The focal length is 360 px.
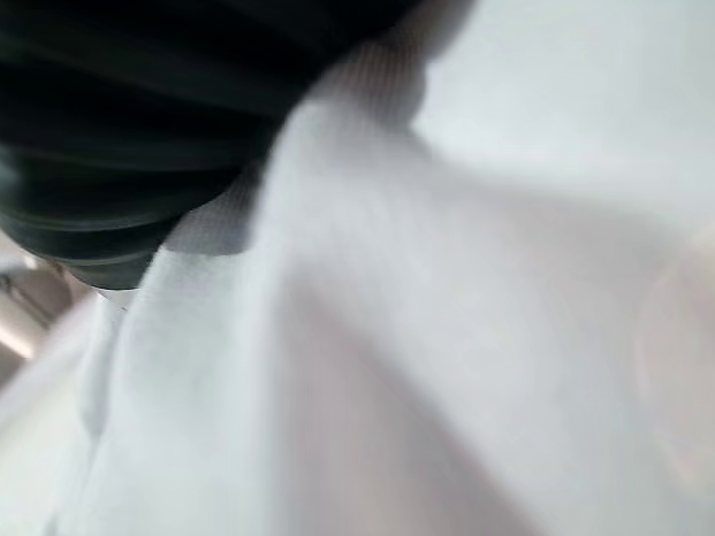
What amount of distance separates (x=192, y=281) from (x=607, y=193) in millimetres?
82

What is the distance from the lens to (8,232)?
0.072 metres

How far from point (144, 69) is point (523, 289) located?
69mm

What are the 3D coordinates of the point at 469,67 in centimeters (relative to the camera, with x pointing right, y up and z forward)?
(1.9, 3.4, 6.5)

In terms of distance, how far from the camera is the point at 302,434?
6.7 cm

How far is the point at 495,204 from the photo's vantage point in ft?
0.223

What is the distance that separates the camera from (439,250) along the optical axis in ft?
0.225

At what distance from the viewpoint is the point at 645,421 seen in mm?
56

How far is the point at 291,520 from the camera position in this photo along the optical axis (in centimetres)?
6.2

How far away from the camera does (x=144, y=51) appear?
0.051 metres

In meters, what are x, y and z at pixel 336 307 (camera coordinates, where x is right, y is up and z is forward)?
(-0.004, -0.008, 0.071)

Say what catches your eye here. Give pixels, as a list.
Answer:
- white cloth (450, 336)

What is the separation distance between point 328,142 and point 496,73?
0.032 meters

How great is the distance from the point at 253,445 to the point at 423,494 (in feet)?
0.105

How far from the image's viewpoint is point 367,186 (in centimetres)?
7.2
